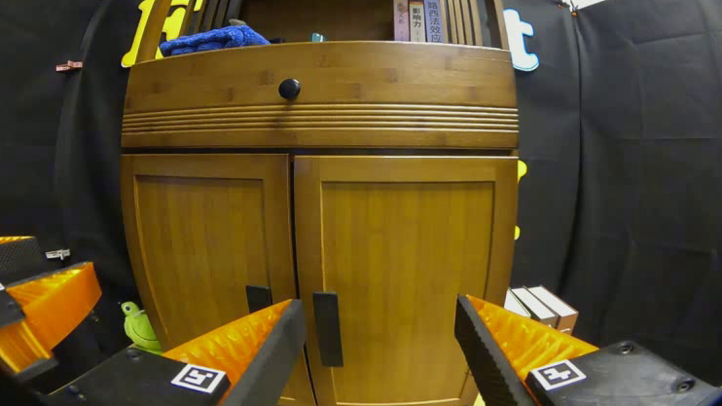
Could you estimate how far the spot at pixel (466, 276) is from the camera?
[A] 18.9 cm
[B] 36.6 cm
B
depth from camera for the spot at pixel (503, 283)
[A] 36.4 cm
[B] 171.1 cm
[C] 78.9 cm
A
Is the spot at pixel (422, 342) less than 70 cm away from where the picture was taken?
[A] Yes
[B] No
A
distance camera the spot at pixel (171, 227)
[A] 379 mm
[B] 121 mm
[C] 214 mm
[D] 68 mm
A
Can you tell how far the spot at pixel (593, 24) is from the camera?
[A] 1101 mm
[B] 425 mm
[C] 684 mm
C
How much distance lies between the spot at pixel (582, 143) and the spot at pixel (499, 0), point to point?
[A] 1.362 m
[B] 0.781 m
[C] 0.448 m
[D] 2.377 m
B
